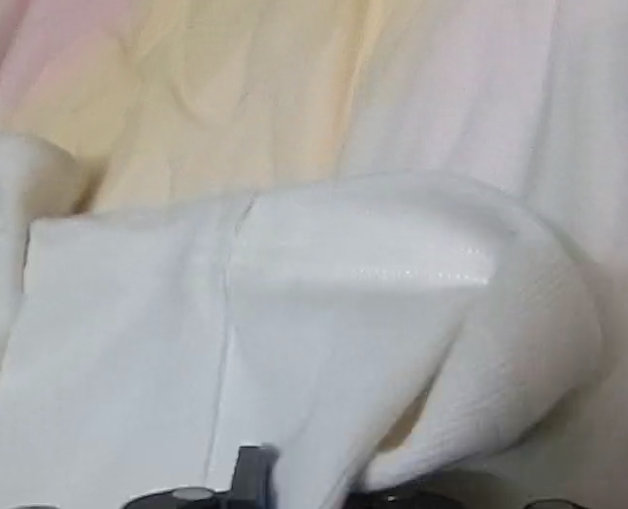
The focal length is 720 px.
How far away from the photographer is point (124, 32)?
1.120 ft

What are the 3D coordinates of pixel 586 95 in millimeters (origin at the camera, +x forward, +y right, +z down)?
(166, 67, -40)

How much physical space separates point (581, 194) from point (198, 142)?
142 millimetres

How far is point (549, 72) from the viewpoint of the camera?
17.7 centimetres

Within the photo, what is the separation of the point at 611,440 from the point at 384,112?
11.3 centimetres

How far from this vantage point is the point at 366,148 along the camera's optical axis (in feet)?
0.664

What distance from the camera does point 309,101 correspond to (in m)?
0.226

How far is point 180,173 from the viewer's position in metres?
0.251

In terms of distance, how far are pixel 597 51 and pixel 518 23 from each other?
2.9 cm

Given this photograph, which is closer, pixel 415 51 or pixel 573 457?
pixel 573 457

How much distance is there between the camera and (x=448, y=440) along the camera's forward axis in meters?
0.100

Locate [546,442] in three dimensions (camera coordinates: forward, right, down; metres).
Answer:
(0.139, 0.048, 0.038)

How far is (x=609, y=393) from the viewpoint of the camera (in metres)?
0.136

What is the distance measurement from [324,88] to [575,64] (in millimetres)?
83

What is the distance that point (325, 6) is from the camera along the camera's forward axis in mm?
242

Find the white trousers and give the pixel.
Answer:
[176, 348]
